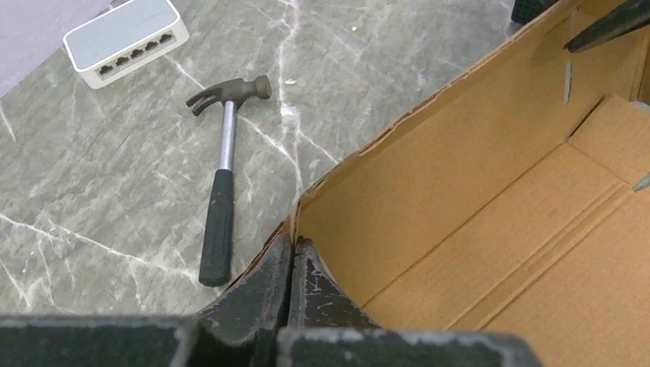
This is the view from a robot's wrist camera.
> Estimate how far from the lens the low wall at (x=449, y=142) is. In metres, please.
0.200 metres.
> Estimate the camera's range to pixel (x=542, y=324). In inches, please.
8.6 inches.
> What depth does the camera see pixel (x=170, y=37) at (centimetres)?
38.8 centimetres.
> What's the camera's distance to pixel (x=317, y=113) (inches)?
12.8 inches.
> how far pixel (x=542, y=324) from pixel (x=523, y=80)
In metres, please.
0.124 metres.
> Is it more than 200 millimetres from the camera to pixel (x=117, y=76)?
Yes.
